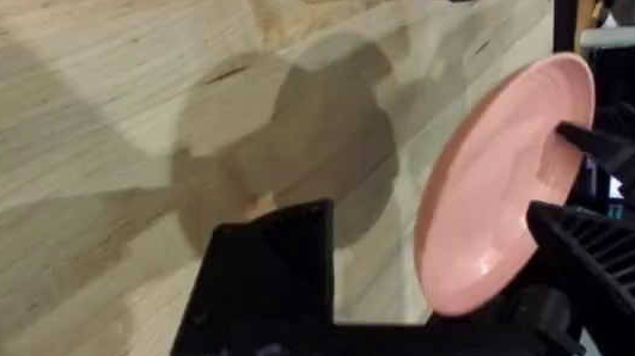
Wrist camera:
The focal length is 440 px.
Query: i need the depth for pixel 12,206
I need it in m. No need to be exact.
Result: ~0.19m
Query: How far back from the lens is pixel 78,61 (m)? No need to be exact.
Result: ~0.20m
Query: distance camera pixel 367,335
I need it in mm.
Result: ~100mm
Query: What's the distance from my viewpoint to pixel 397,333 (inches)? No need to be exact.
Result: ~4in
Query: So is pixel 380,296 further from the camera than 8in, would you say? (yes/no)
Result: Yes
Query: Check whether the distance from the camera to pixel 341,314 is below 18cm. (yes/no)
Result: No
